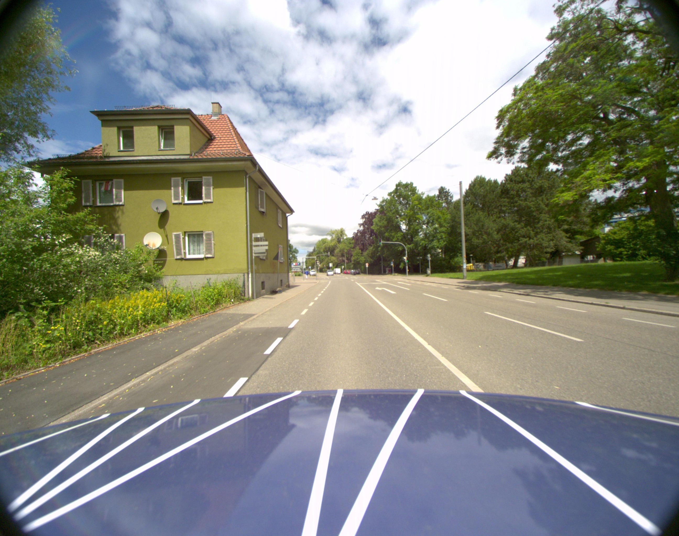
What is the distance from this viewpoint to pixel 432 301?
1120cm

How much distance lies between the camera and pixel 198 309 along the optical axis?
834 centimetres

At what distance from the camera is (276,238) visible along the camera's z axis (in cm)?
1728

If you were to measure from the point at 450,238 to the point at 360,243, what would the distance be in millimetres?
33253

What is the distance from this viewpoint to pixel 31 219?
495 centimetres

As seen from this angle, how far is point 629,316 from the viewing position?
744cm

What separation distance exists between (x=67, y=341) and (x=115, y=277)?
4.68m

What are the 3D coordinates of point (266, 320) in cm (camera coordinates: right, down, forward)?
(-256, 171, 817)

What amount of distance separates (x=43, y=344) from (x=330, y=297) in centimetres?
1059

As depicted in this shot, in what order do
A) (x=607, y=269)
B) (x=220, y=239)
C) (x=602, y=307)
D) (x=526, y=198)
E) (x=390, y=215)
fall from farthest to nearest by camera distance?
(x=390, y=215), (x=526, y=198), (x=607, y=269), (x=220, y=239), (x=602, y=307)

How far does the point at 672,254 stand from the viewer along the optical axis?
34.6ft

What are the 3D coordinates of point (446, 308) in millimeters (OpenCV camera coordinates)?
(4071, 1479, 9196)

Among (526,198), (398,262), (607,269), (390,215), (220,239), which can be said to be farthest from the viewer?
(398,262)

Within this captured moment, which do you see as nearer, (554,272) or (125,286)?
(125,286)

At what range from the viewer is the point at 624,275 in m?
15.7

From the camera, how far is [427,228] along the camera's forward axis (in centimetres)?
4327

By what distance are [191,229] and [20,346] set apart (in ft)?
28.7

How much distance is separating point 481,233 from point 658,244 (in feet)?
88.8

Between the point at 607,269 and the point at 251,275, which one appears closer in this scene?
the point at 251,275

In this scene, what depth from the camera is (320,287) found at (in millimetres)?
22410

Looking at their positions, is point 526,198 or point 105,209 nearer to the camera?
point 105,209

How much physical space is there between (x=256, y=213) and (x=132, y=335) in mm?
9012

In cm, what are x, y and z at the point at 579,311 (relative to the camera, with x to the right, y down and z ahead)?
(822, 142, 821)
